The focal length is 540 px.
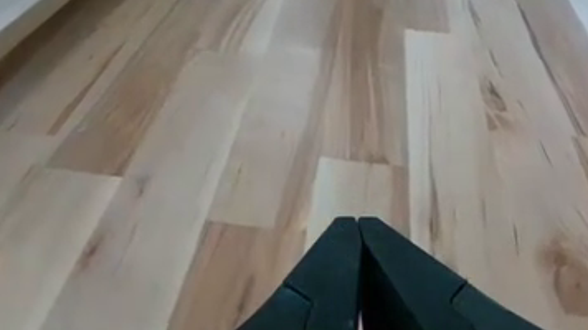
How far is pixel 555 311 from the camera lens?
205mm

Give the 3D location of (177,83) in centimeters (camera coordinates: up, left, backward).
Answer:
(4.7, 6.7, -30.9)

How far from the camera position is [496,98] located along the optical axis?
0.312 meters

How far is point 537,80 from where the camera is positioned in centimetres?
32.8

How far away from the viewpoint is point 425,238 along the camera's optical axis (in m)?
0.231

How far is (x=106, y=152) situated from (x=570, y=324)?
0.710 ft

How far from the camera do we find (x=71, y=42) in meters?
0.338

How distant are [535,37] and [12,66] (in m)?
0.342

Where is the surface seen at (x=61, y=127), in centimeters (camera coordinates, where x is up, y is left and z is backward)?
(1.9, 11.8, -27.5)

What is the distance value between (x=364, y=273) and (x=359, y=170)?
0.581 ft

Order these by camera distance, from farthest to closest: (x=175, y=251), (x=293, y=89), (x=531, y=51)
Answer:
(x=531, y=51), (x=293, y=89), (x=175, y=251)

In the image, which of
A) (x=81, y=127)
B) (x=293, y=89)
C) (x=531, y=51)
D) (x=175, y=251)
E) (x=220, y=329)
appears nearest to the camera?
(x=220, y=329)

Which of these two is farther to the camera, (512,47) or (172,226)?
(512,47)

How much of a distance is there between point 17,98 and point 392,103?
0.207m

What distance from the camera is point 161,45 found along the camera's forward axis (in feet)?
1.114

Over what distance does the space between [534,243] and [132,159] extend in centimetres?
18.8

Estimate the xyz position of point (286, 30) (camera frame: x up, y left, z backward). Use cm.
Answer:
(9.2, 0.5, -36.2)

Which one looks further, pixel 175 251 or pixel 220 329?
pixel 175 251

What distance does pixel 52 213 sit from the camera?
23.3 cm

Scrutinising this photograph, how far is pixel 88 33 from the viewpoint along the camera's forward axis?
0.346 m

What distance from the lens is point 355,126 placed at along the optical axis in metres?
0.286

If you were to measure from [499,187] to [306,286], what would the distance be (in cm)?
20.5

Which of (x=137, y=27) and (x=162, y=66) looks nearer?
(x=162, y=66)
